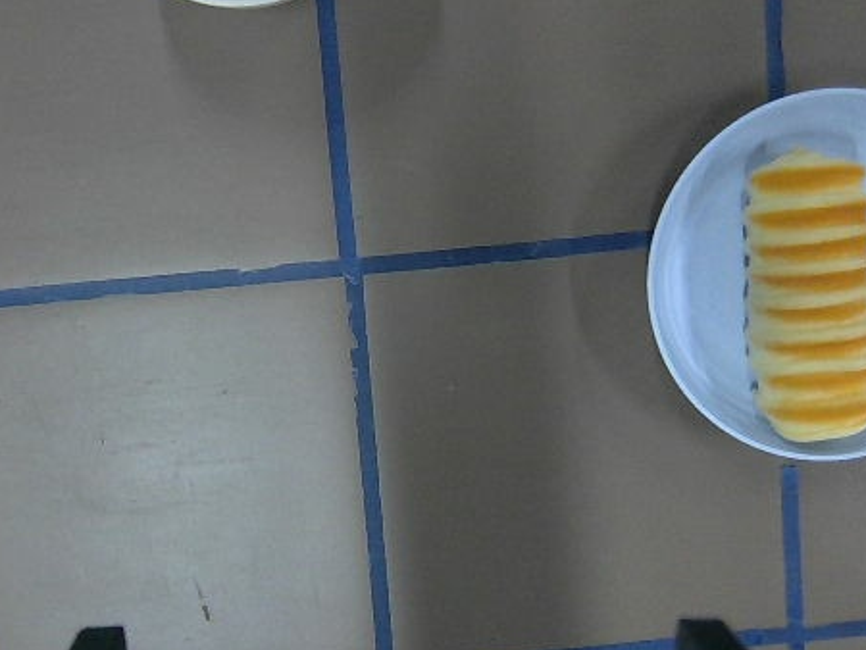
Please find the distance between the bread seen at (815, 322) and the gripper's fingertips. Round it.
15in.

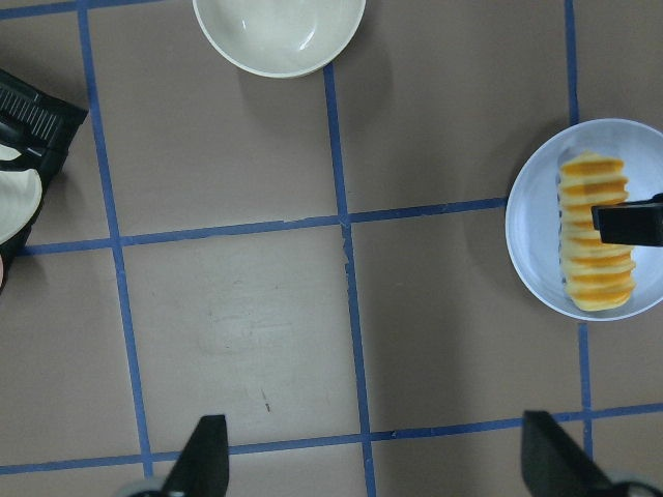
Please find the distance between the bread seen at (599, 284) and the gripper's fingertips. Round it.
15in.

